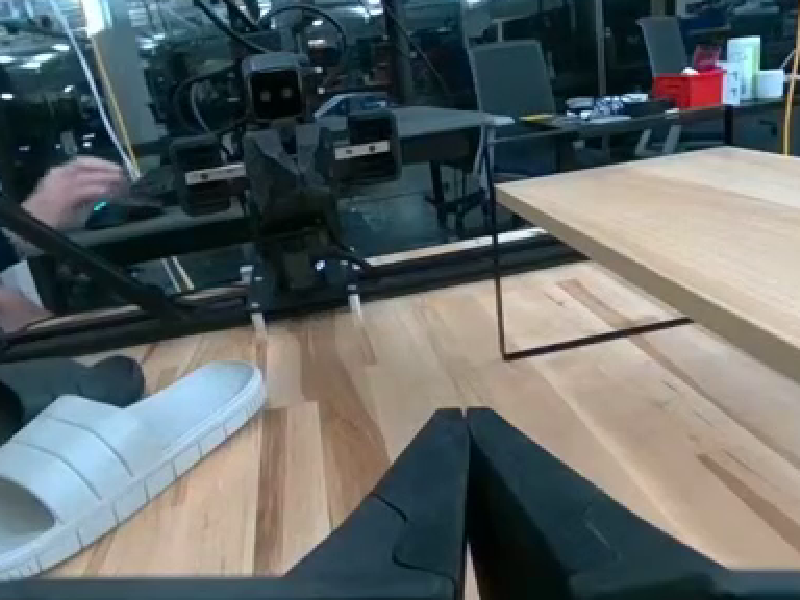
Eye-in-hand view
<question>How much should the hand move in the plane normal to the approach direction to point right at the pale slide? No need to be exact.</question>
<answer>left 203 mm and down 168 mm</answer>
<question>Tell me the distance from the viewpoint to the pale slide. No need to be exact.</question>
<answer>412 mm</answer>
